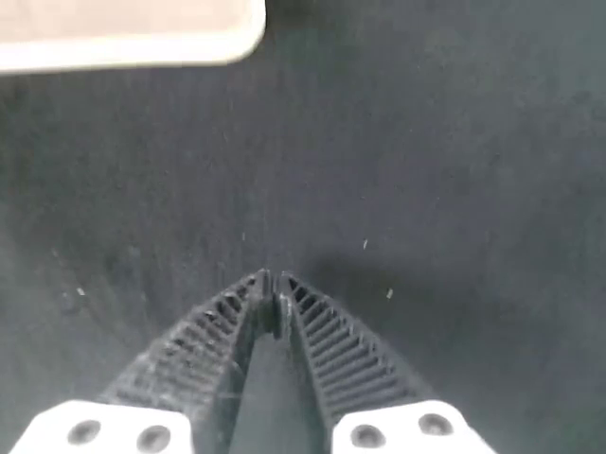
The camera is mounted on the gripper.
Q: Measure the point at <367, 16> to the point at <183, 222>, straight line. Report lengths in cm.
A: 10.1 centimetres
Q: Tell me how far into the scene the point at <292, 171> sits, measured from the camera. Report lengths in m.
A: 0.152 metres
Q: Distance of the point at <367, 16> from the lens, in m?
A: 0.159 metres
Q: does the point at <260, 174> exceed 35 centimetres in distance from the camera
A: no
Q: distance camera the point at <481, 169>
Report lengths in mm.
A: 153 millimetres
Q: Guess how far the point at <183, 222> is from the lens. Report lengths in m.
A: 0.149 metres
